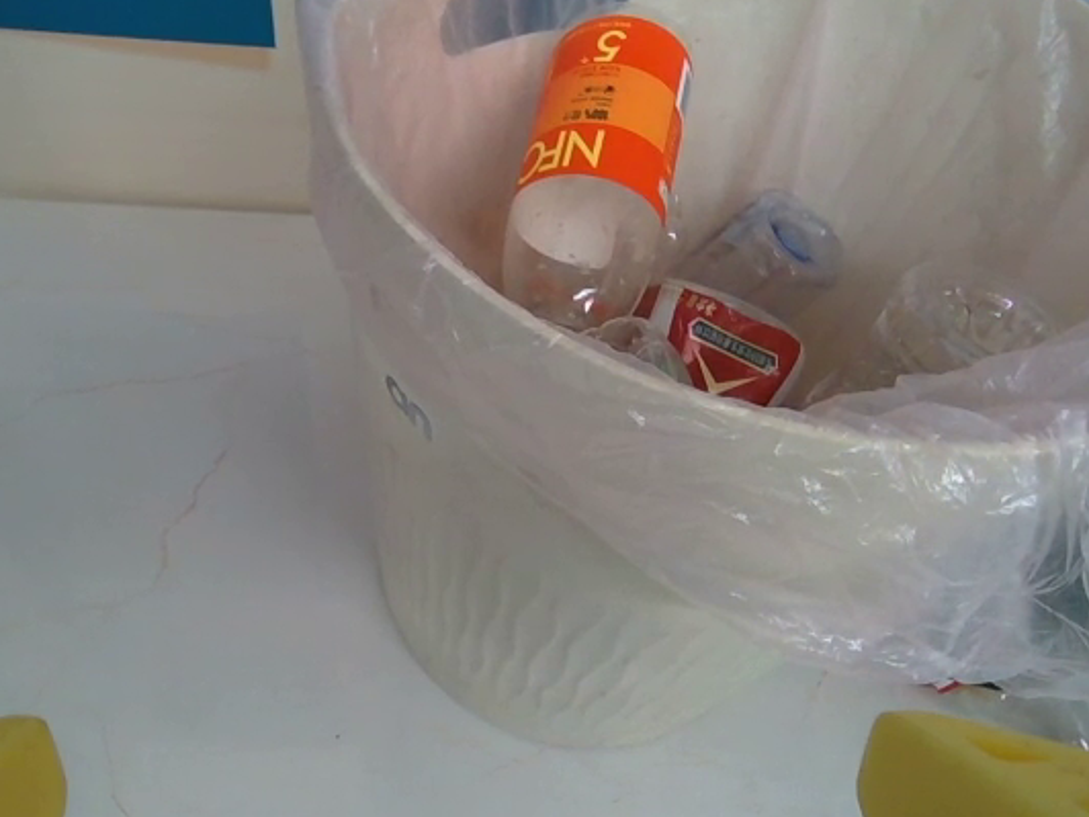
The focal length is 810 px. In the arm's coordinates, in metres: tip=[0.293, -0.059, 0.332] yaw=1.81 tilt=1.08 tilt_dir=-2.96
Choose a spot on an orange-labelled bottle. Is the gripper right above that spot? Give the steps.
Orange-labelled bottle: pixel (600, 140)
Where the gripper would land: below the image
Offset right in the image ≈ 0.059 m
Offset up in the image ≈ 0.230 m
Image right, in the arm's axes = (cos(yaw), sin(yaw)) = (cos(1.81), sin(1.81)) = (-0.237, 0.972)
Image up, in the arm's axes = (-sin(yaw), cos(yaw)) = (-0.972, -0.237)
Move = offset right × image right + offset up × image up = 0.059 × (-0.237, 0.972) + 0.230 × (-0.972, -0.237) = (-0.238, 0.003) m
Goal = tip + move = (0.293, -0.059) + (-0.238, 0.003) = (0.055, -0.056) m
Distance to move = √((-0.238)² + 0.003²) = 0.238 m
Lined up (within 0.02 m)? 0.238 ≥ 0.02, so no
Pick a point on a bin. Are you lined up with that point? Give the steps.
Bin: pixel (549, 621)
Where the gripper would land: below the image
Offset right in the image ≈ 0.046 m
Offset up in the image ≈ 0.087 m
Image right, in the arm's axes = (cos(yaw), sin(yaw)) = (cos(1.81), sin(1.81)) = (-0.237, 0.972)
Image up, in the arm's axes = (-sin(yaw), cos(yaw)) = (-0.972, -0.237)
Move = offset right × image right + offset up × image up = 0.046 × (-0.237, 0.972) + 0.087 × (-0.972, -0.237) = (-0.095, 0.024) m
Goal = tip + move = (0.293, -0.059) + (-0.095, 0.024) = (0.198, -0.035) m
Distance to move = √((-0.095)² + 0.024²) = 0.098 m
Lined up (within 0.02 m)? 0.098 ≥ 0.02, so no
